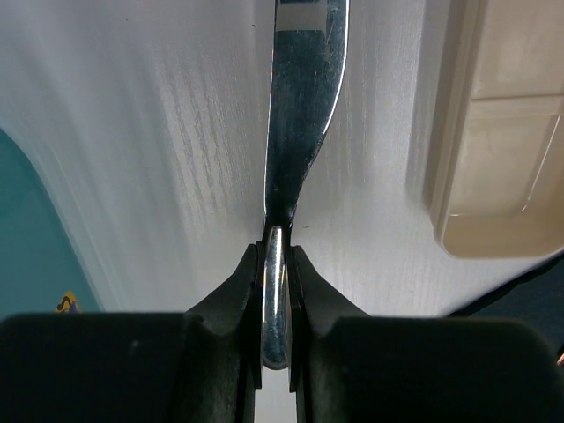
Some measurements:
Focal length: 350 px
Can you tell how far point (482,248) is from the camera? Roughly 13.4 cm.
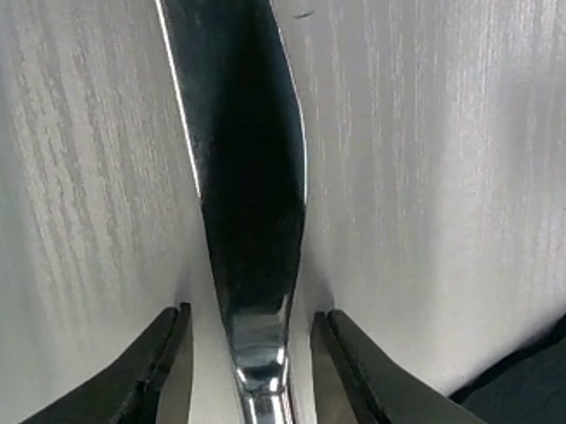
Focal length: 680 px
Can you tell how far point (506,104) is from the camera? Roughly 12.9 cm.
